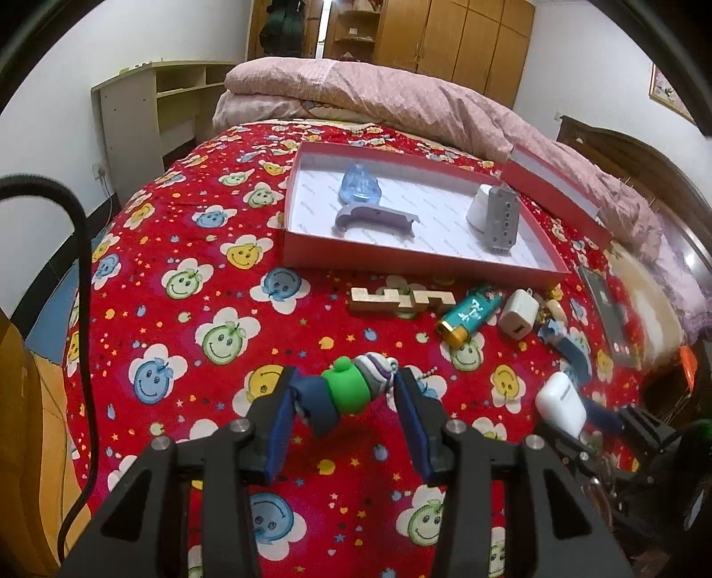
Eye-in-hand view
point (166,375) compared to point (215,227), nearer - point (166,375)
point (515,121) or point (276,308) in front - point (276,308)
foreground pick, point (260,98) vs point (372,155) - point (372,155)
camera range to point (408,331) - 0.182 m
